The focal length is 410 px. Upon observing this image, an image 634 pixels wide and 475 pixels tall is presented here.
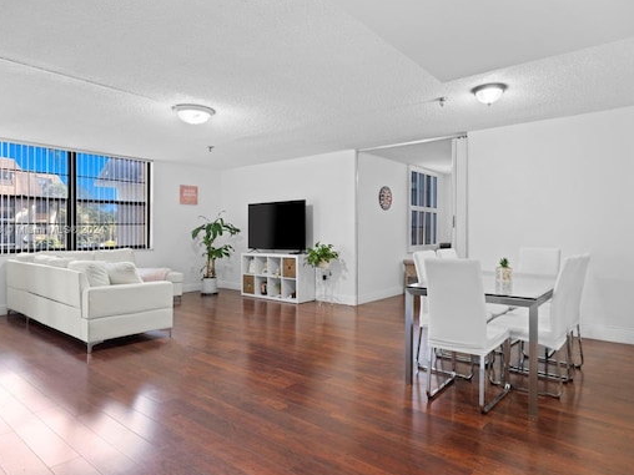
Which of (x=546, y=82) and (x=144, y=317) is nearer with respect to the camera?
(x=546, y=82)

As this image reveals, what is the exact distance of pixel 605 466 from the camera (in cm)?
201

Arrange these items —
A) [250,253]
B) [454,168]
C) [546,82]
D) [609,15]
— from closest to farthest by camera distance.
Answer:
[609,15] → [546,82] → [454,168] → [250,253]

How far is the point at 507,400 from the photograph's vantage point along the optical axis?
2829 millimetres

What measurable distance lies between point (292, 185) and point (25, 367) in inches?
184

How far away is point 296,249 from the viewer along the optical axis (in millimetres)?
6997

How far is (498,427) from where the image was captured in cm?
246

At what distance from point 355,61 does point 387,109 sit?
4.26 feet

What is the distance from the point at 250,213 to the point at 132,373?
440cm

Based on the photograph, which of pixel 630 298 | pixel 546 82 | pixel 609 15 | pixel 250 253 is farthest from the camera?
pixel 250 253

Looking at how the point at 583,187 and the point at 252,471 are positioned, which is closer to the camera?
the point at 252,471

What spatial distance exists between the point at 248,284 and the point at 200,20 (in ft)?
17.9

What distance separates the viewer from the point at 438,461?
6.91ft

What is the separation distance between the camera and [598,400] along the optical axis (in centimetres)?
276

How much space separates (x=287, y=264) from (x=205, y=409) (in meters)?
4.15

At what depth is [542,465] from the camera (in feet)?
6.70

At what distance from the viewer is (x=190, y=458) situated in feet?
7.34

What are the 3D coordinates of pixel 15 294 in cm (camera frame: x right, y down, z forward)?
(-396, 75, 573)

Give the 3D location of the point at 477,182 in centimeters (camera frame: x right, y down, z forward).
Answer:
(207, -71, 515)

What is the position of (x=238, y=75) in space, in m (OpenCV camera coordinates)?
(-0.64, -1.35, 3.45)

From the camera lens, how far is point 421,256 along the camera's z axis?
12.2ft

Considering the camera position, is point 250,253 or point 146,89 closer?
point 146,89

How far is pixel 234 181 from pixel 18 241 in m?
3.65
